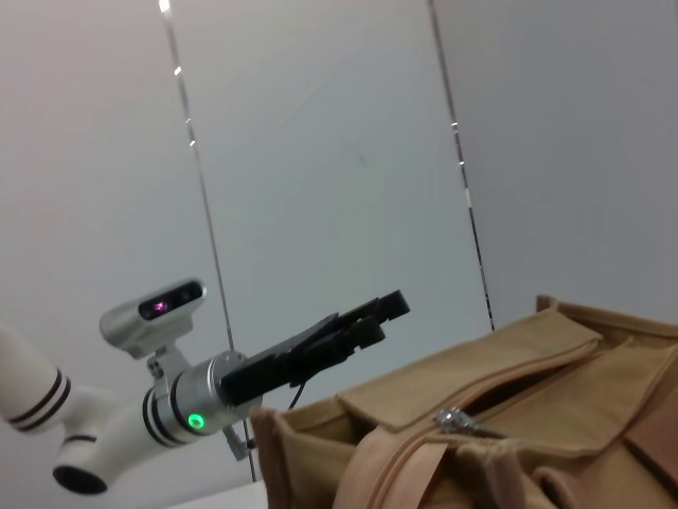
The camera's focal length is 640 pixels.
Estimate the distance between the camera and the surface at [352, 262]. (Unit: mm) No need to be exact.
roughly 924 millimetres
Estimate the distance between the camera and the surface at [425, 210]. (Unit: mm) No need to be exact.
roughly 965 millimetres
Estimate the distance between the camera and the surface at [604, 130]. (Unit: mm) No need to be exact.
roughly 753 millimetres
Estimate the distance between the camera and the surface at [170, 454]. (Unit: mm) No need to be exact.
roughly 834 millimetres
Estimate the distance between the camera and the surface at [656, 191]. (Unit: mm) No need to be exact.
roughly 707 millimetres
